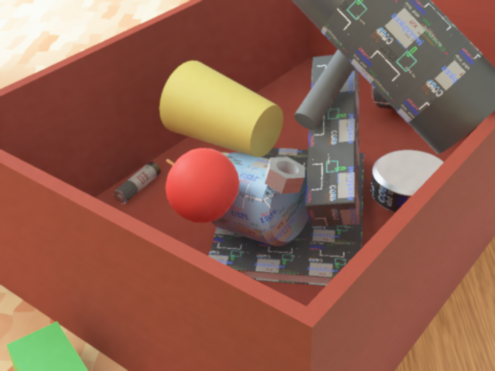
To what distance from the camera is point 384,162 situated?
2.541 ft

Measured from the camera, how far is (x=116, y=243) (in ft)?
1.645

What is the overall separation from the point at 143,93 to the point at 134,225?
0.343 metres

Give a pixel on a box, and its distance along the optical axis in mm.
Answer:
[334,157], 667 mm

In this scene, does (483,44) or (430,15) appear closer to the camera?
(430,15)

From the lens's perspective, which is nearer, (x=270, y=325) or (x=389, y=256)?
(x=270, y=325)

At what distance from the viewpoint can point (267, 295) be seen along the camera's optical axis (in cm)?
42.7

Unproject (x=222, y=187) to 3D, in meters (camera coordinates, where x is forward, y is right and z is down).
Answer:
(0.609, -0.022, 0.002)

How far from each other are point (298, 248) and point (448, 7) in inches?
15.95

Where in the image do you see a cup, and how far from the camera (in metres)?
(219, 110), 0.671 metres

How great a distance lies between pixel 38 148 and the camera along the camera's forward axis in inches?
27.70

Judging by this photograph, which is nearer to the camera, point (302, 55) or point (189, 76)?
point (189, 76)

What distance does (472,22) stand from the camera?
34.70 inches

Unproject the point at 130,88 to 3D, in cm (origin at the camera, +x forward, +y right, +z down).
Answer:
(78.0, -13.0, -10.8)

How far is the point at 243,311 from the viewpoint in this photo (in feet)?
1.451

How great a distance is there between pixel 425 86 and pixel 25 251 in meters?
0.373

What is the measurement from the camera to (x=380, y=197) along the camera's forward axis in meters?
0.757

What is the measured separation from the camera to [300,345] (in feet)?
1.383

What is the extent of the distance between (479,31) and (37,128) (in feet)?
1.808
